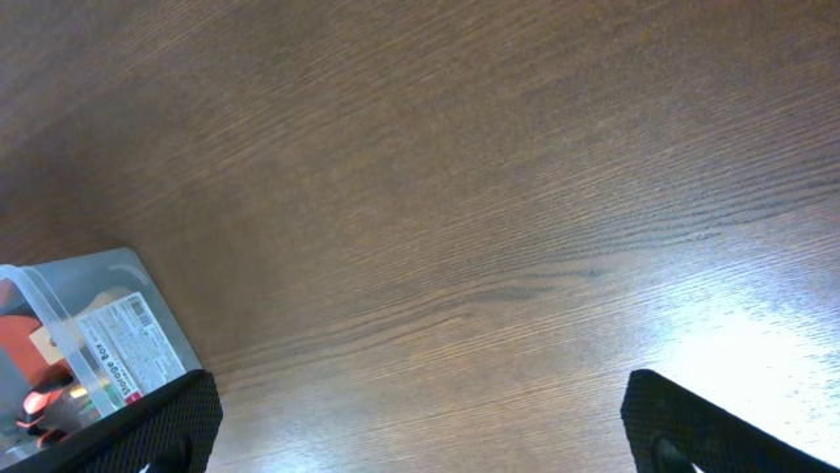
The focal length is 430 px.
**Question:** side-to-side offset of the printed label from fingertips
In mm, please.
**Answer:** 217 left

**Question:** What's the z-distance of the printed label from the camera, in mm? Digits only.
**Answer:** 317

